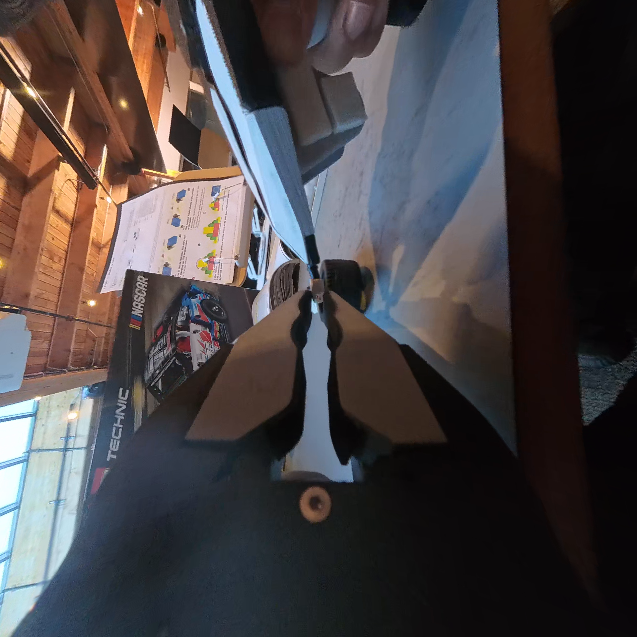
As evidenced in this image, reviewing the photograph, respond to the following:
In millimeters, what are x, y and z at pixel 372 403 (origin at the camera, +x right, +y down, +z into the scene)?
(15, 24, 74)

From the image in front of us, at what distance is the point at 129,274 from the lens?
18.63 inches

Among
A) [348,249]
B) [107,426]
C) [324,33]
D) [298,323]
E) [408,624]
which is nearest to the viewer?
[408,624]

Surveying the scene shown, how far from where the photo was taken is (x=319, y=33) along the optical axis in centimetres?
12.6

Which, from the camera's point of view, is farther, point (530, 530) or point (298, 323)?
point (298, 323)

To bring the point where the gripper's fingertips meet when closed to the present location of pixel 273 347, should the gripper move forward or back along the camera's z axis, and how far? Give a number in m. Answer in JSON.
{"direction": "back", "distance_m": 0.059}

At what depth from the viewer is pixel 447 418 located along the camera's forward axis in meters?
0.070

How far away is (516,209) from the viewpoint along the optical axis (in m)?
0.092

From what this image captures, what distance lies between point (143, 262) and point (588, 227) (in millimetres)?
798

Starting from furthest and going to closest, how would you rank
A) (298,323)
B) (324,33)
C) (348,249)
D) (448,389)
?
(348,249) → (324,33) → (298,323) → (448,389)

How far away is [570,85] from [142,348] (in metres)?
0.585

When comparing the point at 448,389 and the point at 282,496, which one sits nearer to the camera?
the point at 282,496

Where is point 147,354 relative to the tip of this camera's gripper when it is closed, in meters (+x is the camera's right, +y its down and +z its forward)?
(-0.304, 0.080, 0.324)

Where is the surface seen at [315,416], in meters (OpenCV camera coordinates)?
(-0.003, 0.091, 0.248)

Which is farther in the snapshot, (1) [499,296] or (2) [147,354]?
(2) [147,354]

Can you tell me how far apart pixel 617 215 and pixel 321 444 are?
0.772 feet

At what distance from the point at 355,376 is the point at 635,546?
11.0 cm

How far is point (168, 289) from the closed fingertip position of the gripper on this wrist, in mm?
443

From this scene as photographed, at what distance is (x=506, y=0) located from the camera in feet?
0.340

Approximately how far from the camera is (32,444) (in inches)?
185.20

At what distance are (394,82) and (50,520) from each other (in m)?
7.648

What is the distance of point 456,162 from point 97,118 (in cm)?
722.6

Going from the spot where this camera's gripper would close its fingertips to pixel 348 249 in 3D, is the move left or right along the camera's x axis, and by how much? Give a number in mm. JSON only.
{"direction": "right", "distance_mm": 24}

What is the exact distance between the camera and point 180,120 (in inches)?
70.03

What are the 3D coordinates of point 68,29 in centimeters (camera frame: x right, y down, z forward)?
(-333.6, -386.3, 356.6)

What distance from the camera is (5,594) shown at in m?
4.468

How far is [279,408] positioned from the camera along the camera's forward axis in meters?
0.072
